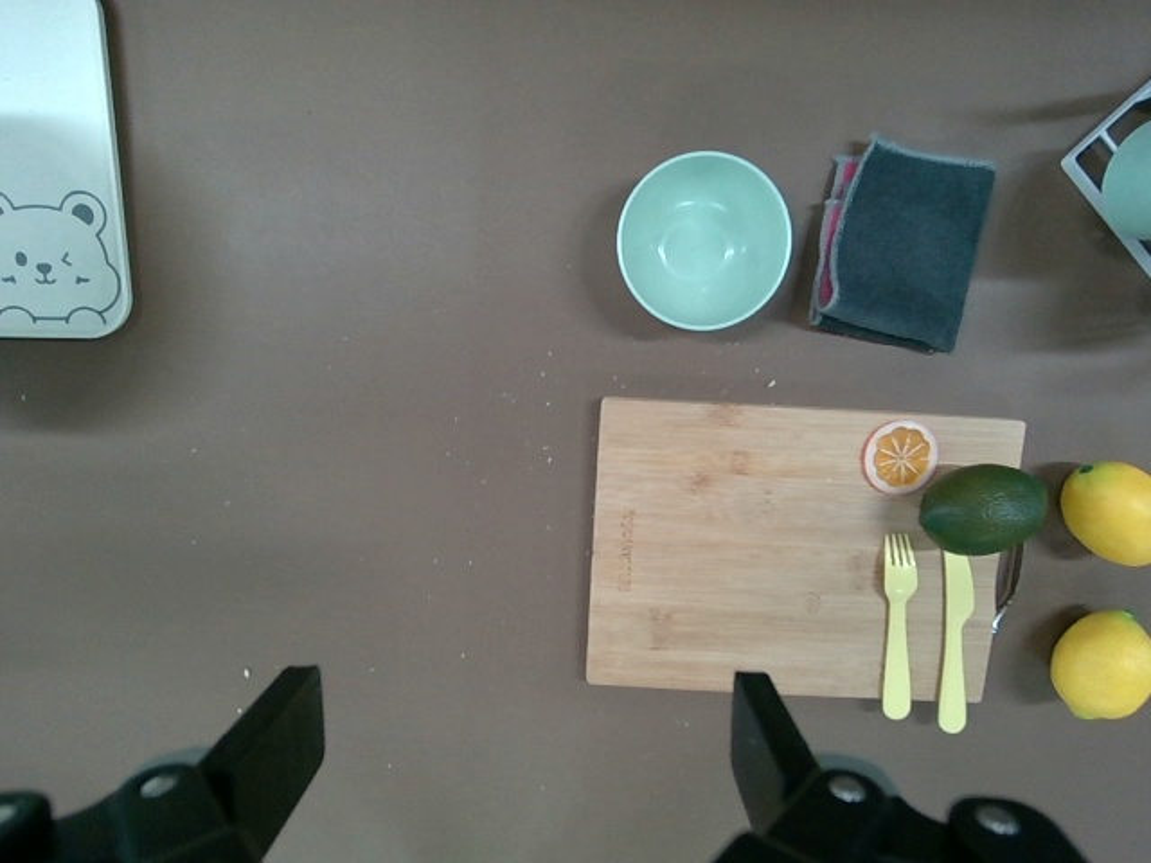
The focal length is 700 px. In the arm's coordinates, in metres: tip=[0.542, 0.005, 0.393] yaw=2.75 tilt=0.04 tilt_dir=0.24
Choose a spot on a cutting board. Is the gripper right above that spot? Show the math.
Cutting board: pixel (741, 520)
Where the gripper would land: (576, 441)
Error right in the image ~ 0.130 m
Error up in the image ~ -0.062 m
Image right, in the arm's axes = (cos(yaw), sin(yaw)) = (cos(2.75), sin(2.75)) = (-0.924, 0.382)
Image up, in the arm's axes = (-sin(yaw), cos(yaw)) = (-0.382, -0.924)
Move = error right * image right + error up * image up = 0.130 * (-0.924, 0.382) + (-0.062) * (-0.382, -0.924) = (-0.096, 0.107) m
New position = tip + move = (0.542, 0.005) + (-0.096, 0.107) = (0.446, 0.112) m
Length of the move = sqrt((-0.096)**2 + 0.107**2) = 0.144 m
Lined up (within 0.02 m)? 0.144 >= 0.02, so no
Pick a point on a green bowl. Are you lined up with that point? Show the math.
Green bowl: pixel (705, 225)
Where the gripper would land: (576, 441)
Error right in the image ~ 0.097 m
Error up in the image ~ 0.161 m
Image right, in the arm's axes = (cos(yaw), sin(yaw)) = (cos(2.75), sin(2.75)) = (-0.924, 0.382)
Image up, in the arm's axes = (-sin(yaw), cos(yaw)) = (-0.382, -0.924)
Move = error right * image right + error up * image up = 0.097 * (-0.924, 0.382) + 0.161 * (-0.382, -0.924) = (-0.151, -0.112) m
New position = tip + move = (0.542, 0.005) + (-0.151, -0.112) = (0.391, -0.107) m
Length of the move = sqrt((-0.151)**2 + (-0.112)**2) = 0.188 m
Lined up (within 0.02 m)? 0.188 >= 0.02, so no
